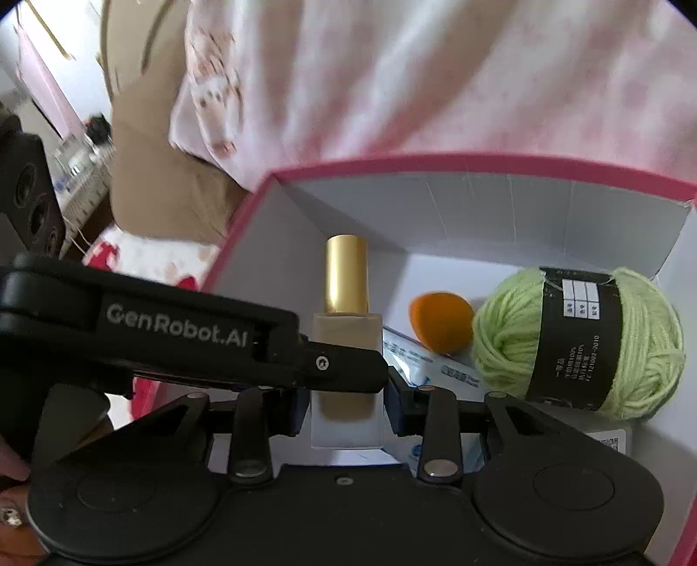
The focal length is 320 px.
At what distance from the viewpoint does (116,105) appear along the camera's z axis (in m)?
0.48

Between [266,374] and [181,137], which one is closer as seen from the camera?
[266,374]

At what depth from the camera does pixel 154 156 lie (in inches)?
14.72

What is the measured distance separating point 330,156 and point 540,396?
20.6 centimetres

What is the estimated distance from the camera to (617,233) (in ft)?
0.41

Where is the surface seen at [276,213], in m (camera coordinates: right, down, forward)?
(-0.049, -0.064, 0.221)

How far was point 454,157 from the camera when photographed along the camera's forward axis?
0.14 metres

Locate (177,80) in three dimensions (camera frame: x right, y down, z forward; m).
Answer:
(-0.200, -0.265, 0.280)

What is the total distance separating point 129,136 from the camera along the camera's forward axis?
16.47 inches

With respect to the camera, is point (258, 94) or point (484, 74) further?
point (258, 94)

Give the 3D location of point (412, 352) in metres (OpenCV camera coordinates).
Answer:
(0.043, 0.031, 0.205)

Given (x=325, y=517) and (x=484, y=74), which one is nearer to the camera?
(x=325, y=517)

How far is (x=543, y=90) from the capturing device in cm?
11.9

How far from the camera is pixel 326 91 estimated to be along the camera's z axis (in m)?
0.19

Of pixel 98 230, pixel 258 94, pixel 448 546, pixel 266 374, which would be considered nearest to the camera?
pixel 448 546

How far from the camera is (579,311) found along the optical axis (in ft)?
0.38

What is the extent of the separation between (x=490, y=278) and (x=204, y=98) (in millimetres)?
292

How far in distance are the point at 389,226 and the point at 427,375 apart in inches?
4.11

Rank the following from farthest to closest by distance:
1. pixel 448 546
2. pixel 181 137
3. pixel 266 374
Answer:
pixel 181 137
pixel 266 374
pixel 448 546

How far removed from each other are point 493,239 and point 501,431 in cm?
14.7

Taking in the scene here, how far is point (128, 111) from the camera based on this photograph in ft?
1.35

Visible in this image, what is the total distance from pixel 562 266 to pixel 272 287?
19.8 centimetres

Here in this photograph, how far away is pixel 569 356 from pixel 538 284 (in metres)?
0.04
